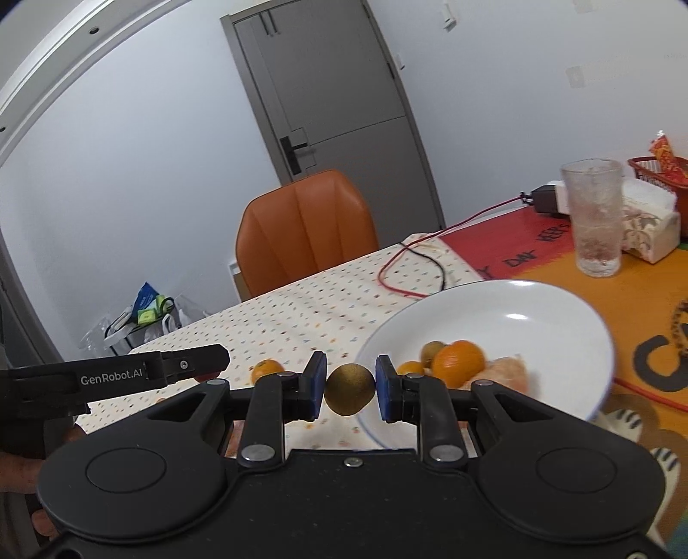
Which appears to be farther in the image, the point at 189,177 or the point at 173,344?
the point at 189,177

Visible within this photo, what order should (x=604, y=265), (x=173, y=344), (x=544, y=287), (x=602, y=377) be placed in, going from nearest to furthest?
(x=602, y=377), (x=544, y=287), (x=604, y=265), (x=173, y=344)

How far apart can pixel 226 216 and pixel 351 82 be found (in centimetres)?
113.5

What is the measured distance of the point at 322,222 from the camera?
1.068 meters

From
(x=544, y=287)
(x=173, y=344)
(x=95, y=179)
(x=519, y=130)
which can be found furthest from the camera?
(x=95, y=179)

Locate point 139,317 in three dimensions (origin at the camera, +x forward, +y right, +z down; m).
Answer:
(1.798, -1.435, 0.230)

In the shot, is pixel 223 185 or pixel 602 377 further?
pixel 223 185

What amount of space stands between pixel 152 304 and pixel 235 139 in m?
1.228

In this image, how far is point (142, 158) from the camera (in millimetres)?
1647

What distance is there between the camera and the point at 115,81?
1.389 metres

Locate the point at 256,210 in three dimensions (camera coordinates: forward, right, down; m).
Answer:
(1.085, -0.345, -0.261)

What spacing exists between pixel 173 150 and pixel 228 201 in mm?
515

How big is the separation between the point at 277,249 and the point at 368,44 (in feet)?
4.859

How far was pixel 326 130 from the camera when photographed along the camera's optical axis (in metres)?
1.763

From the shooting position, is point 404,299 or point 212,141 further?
point 212,141

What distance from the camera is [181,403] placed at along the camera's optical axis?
7.4cm

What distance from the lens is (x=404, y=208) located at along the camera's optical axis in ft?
6.563

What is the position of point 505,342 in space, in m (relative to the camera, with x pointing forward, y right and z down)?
(0.264, 0.137, 0.053)

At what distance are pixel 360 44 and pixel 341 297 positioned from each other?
1.841 metres

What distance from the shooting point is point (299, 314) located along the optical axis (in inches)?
19.10

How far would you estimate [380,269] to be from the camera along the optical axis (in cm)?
53.2

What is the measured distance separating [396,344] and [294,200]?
902 mm

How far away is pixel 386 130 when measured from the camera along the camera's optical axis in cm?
180.0
